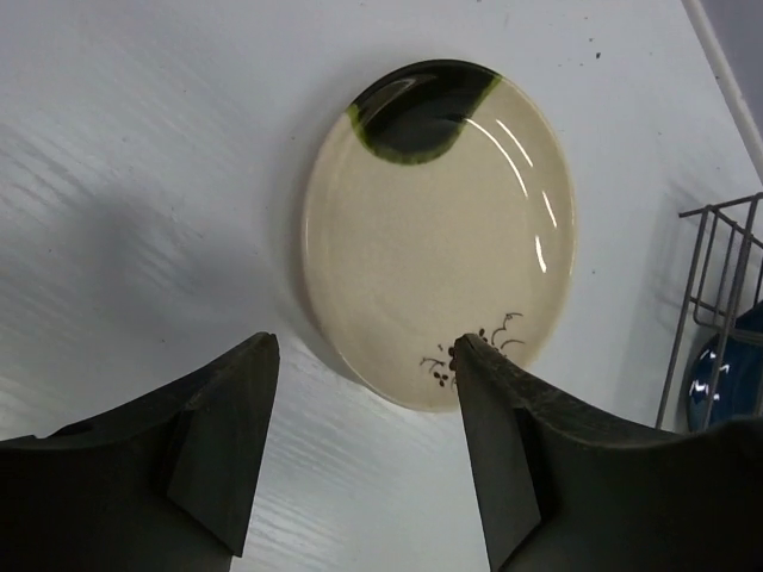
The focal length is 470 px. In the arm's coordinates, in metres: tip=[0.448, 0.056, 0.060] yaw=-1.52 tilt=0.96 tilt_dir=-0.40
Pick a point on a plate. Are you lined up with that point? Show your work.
Plate: pixel (438, 219)
Where the gripper would land if lowered straight down: (323, 331)
Gap right in the image ≈ 0.058 m
Gap up in the image ≈ 0.045 m
Image right, in the arm's axes = (cos(yaw), sin(yaw)) = (cos(-1.52), sin(-1.52)) = (0.051, -0.999)
Image up, in the arm's axes = (-sin(yaw), cos(yaw)) = (0.999, 0.051)
Move = gap right × image right + gap up × image up = 0.058 × (0.051, -0.999) + 0.045 × (0.999, 0.051) = (0.048, -0.056) m
Goal = tip + move = (0.448, 0.056) + (0.048, -0.056) = (0.496, 0.000) m
Length of the move = √(0.048² + (-0.056)²) = 0.074 m
Lined up (within 0.02 m)? 0.074 ≥ 0.02, so no
